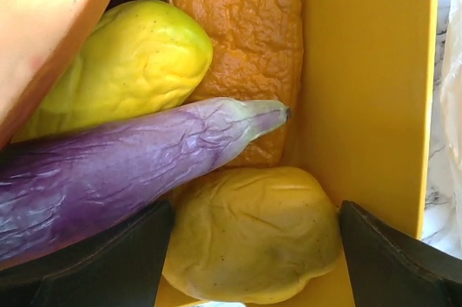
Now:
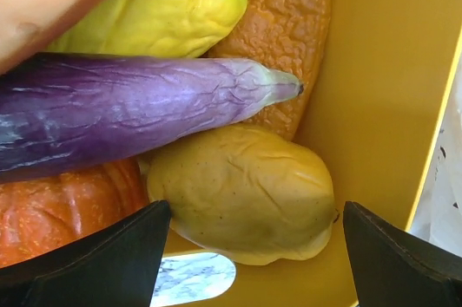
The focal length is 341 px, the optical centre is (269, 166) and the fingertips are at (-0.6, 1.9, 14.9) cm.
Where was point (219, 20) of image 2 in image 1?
[179, 72]
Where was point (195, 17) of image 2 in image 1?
[150, 74]
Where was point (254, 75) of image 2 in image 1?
[226, 112]
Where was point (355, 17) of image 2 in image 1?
[327, 50]
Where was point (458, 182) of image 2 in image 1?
out of view
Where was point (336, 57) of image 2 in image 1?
[315, 89]
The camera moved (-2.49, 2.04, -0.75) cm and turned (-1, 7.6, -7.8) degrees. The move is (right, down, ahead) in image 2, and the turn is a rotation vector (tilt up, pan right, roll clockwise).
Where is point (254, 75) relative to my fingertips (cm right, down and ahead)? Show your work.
Match in image 1: (226, 112)
Lens distortion: small
Corrected for the turn = (226, 112) rotated by (1, -7.6, 7.8) degrees = (187, 96)
Shift in x = 187 - 254 = -67 px
Pixels from centre = 187 - 269 = -82 px
Depth = (focal length · move right - pixels from centre · move ahead) / shift = (341 · (-2.49) - (-82) · (-0.75)) / (-67) = (-849.09 - 61.5) / (-67) = -910.59 / (-67) = 13.6 cm
Right of the camera = (x - centre x) · depth / focal length = (254 - 269) · 13.6 / 341 = -0.6 cm
Down from the camera = (y - centre y) · depth / focal length = (75 - 166) · 13.6 / 341 = -3.6 cm
Offset = (right, down, depth) - fingertips = (-0.6, -3.6, 13.6) - (-0.6, 1.9, 14.9) = (0.0, -5.5, -1.3) cm
Is that point where the fingertips would close? no
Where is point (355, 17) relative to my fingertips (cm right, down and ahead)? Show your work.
Match in image 1: (327, 50)
Lens distortion: small
Corrected for the turn = (327, 50) rotated by (1, -7.6, 7.8) degrees = (297, 51)
Shift in x = 297 - 355 = -58 px
Pixels from centre = 297 - 269 = 28 px
Depth = (focal length · move right - pixels from centre · move ahead) / shift = (341 · (-2.49) - 28 · (-0.75)) / (-58) = (-849.09 - (-21)) / (-58) = -828.09 / (-58) = 14.3 cm
Right of the camera = (x - centre x) · depth / focal length = (355 - 269) · 14.3 / 341 = 3.6 cm
Down from the camera = (y - centre y) · depth / focal length = (17 - 166) · 14.3 / 341 = -6.2 cm
Offset = (right, down, depth) - fingertips = (3.6, -6.2, 14.3) - (-0.6, 1.9, 14.9) = (4.2, -8.1, -0.6) cm
Is that point where the fingertips would close? no
